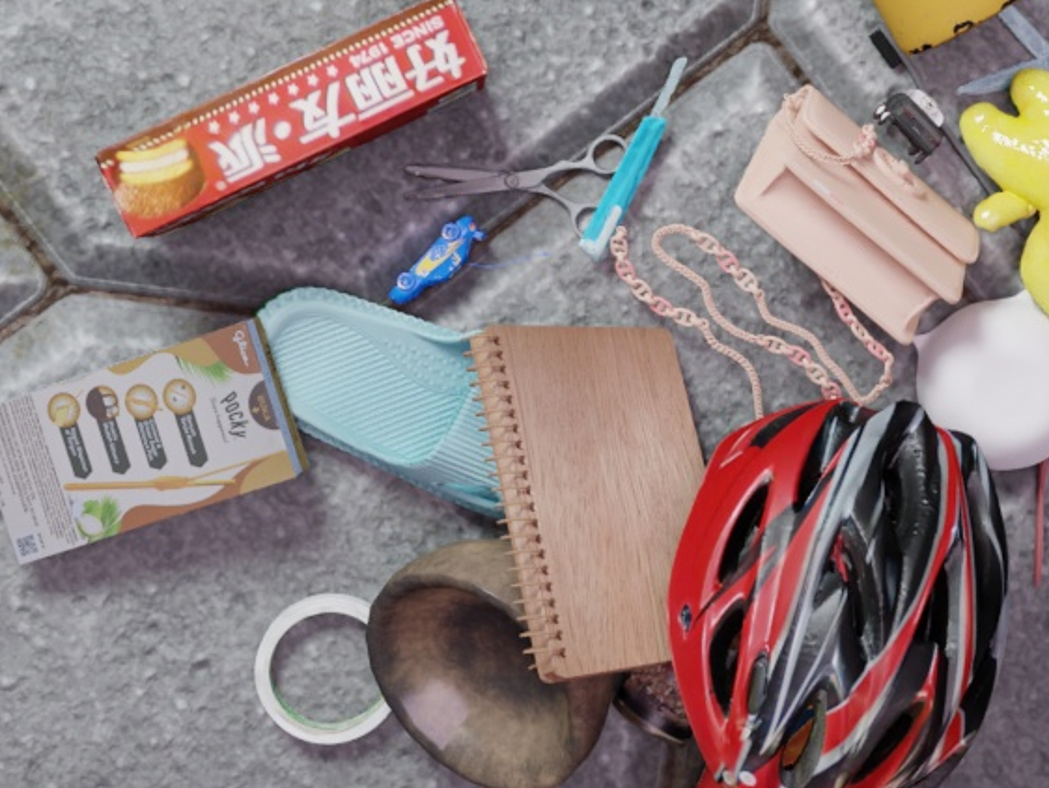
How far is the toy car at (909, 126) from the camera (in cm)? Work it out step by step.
Opposite edges: (886, 94), (939, 146)
True span parallel to the image plane ≈ 4.9 cm
Span in the image = √((939 - 886)² + (146 - 94)²) = 74 px
Focal length ≈ 1710 px
Depth = focal length × true span / span in the image = 1710 × 4.9 / 74 = 113.2 cm
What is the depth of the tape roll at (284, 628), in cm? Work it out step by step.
Opposite edges: (324, 592), (324, 745)
True span parallel to the image plane ≈ 9.9 cm
Span in the image = 745 - 592 = 153 px
Depth = focal length × true span / span in the image = 1710 × 9.9 / 153 = 110.6 cm
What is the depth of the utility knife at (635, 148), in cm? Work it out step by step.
Opposite edges: (686, 63), (587, 255)
True span parallel to the image plane ≈ 14.3 cm
Span in the image = √((686 - 587)² + (255 - 63)²) = 216 px
Depth = focal length × true span / span in the image = 1710 × 14.3 / 216 = 113.2 cm
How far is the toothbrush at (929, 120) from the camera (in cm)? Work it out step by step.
Opposite edges: (869, 33), (990, 196)
True span parallel to the image plane ≈ 13.9 cm
Span in the image = √((990 - 869)² + (196 - 33)²) = 203 px
Depth = focal length × true span / span in the image = 1710 × 13.9 / 203 = 117.1 cm
